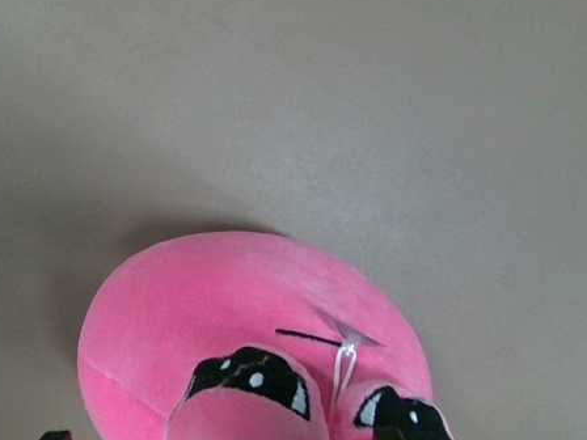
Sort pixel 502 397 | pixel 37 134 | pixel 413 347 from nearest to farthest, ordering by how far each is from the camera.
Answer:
pixel 413 347 → pixel 37 134 → pixel 502 397

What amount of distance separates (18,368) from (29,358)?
1.0 cm

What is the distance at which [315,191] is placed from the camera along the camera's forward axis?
0.328 meters

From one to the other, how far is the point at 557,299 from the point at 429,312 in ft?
0.303

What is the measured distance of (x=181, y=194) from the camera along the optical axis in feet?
1.038

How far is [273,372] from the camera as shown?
164 mm

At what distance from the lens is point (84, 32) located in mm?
300

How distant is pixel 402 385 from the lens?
21.1cm

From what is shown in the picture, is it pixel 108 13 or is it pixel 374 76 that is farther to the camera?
pixel 374 76

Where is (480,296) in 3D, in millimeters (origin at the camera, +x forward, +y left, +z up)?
(352, -127, -53)

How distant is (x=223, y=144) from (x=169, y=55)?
6.2 centimetres

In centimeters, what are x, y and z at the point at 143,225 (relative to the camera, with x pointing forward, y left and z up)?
(31.4, 9.5, -0.4)

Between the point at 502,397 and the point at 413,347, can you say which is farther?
the point at 502,397

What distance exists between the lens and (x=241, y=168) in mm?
320

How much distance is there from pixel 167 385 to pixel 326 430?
0.225ft

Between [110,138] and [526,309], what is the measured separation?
0.981 feet

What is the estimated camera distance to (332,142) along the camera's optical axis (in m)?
0.327

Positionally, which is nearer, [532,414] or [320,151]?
[320,151]

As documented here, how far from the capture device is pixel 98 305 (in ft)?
0.783

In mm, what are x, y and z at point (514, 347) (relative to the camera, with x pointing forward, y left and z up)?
(359, -154, -90)

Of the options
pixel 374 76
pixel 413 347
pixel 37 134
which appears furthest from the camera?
pixel 374 76

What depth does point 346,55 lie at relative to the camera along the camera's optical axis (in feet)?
1.063

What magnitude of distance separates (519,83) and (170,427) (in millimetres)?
304
